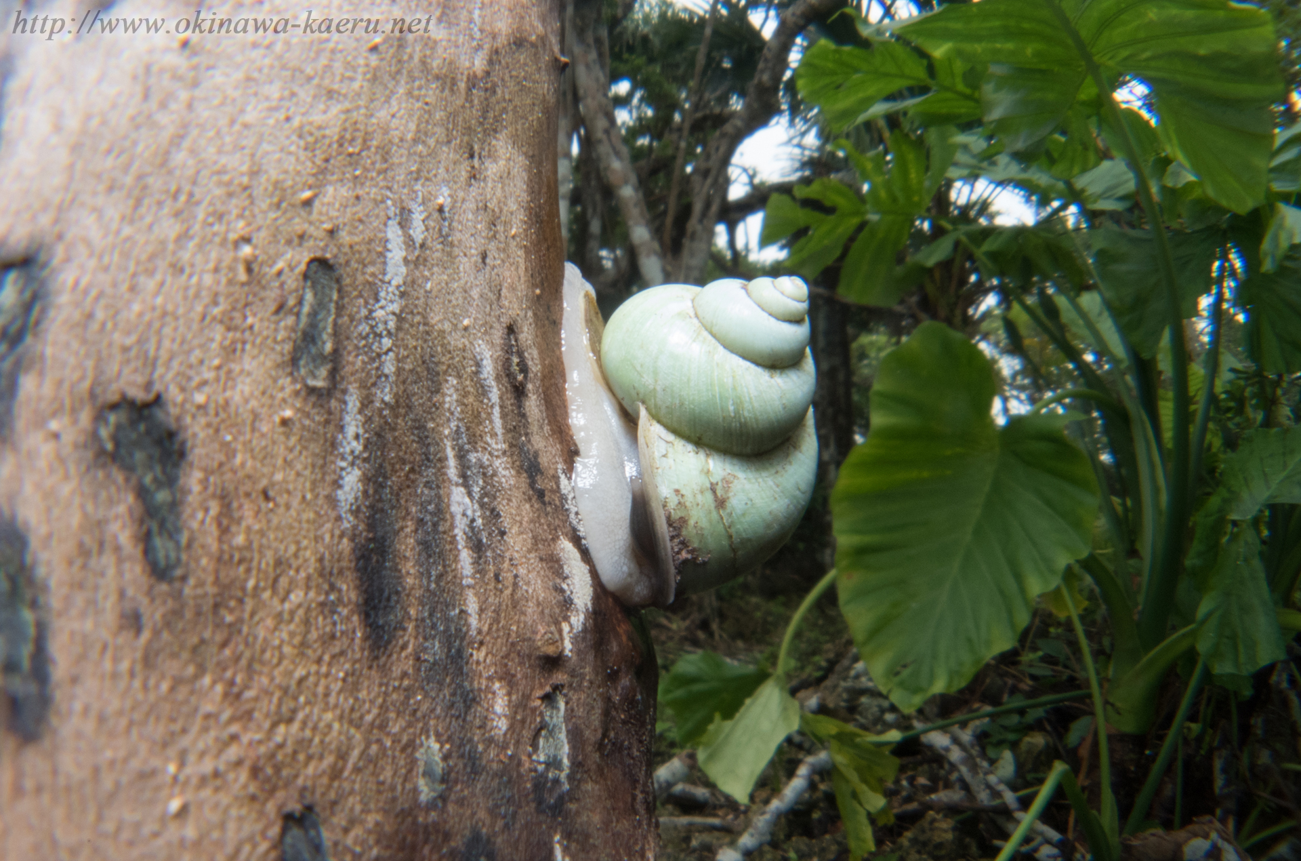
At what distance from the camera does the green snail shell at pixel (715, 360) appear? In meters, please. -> 0.094 m
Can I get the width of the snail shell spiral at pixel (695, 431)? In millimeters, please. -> 30 mm
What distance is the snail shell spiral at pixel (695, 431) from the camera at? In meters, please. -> 0.094 m
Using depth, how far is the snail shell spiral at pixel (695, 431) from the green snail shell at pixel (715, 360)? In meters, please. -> 0.009 m
